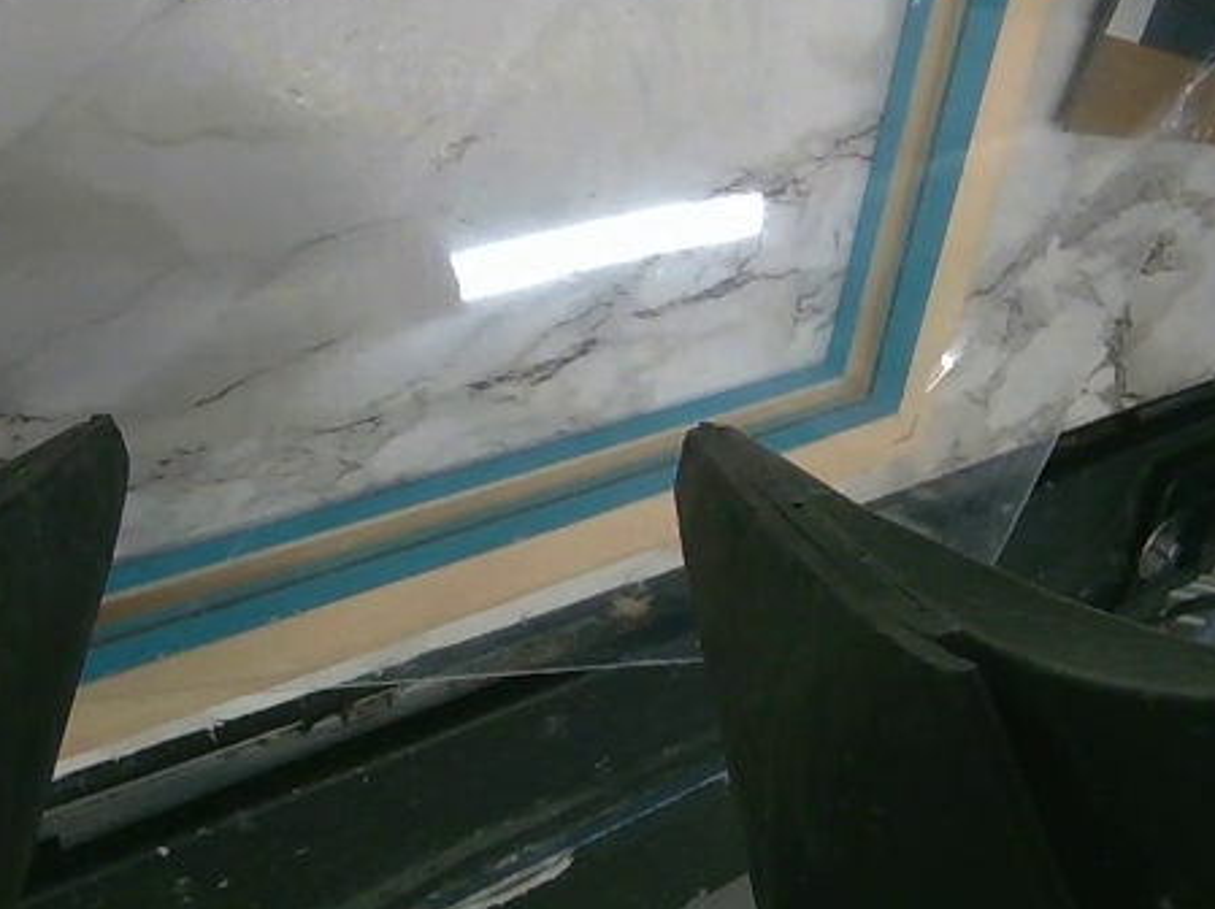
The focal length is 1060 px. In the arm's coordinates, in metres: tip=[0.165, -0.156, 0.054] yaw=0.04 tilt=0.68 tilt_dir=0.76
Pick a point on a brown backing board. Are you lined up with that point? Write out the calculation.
Brown backing board: pixel (1175, 87)
Spot straight below the gripper: (286, 337)
Offset right in the image ≈ 0.257 m
Offset up in the image ≈ 0.014 m
Image right, in the arm's axes = (cos(yaw), sin(yaw)) = (cos(0.04), sin(0.04)) = (0.999, 0.040)
Image up, in the arm's axes = (-sin(yaw), cos(yaw)) = (-0.040, 0.999)
Move = offset right * image right + offset up * image up = 0.257 * (0.999, 0.040) + 0.014 * (-0.040, 0.999) = (0.256, 0.024) m
Goal = tip + move = (0.165, -0.156) + (0.256, 0.024) = (0.421, -0.132) m
Distance to move = sqrt(0.256^2 + 0.024^2) = 0.257 m
Lined up (within 0.02 m)? 0.257 >= 0.02, so no
